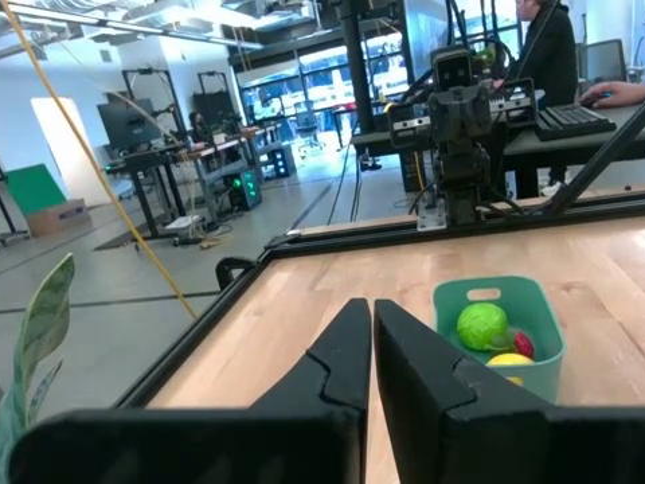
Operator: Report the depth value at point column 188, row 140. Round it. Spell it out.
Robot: Four hundred nine centimetres.
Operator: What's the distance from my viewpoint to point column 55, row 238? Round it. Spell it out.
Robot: Five hundred twenty centimetres.
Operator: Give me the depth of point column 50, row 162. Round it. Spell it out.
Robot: Five hundred thirty-seven centimetres.
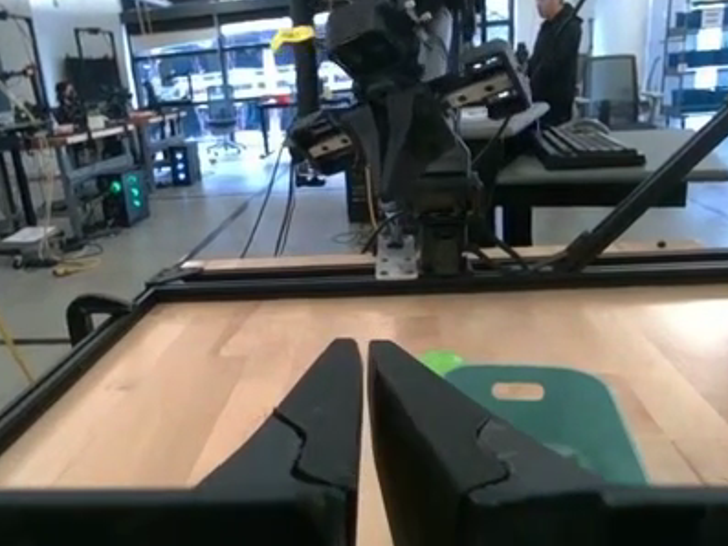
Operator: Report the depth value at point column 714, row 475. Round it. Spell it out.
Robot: Thirty-eight centimetres.
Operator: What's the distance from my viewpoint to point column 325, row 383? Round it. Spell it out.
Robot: Nine centimetres.
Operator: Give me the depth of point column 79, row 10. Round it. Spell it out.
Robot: Four hundred seventy-one centimetres.
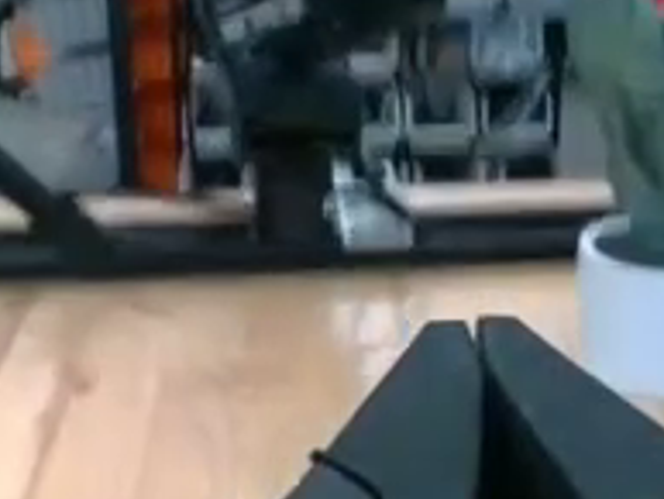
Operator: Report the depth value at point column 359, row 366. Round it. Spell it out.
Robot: Sixty-four centimetres.
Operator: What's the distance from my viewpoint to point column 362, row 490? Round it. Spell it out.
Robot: Seven centimetres.
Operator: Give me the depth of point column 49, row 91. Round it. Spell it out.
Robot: Two hundred sixty-seven centimetres.
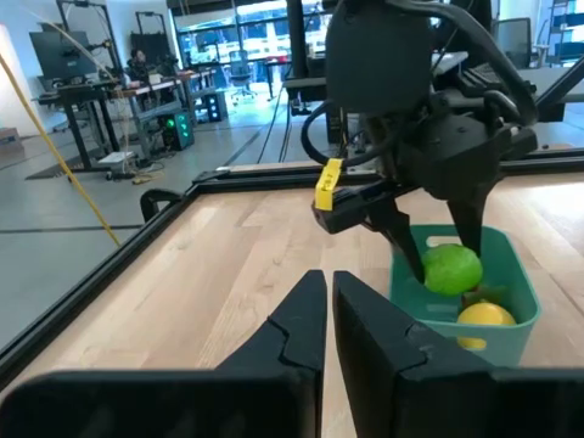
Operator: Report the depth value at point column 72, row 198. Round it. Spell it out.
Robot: Three hundred forty-two centimetres.
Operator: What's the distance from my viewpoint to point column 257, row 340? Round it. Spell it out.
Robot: Seven centimetres.
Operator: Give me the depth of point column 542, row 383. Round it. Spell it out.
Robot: Four centimetres.
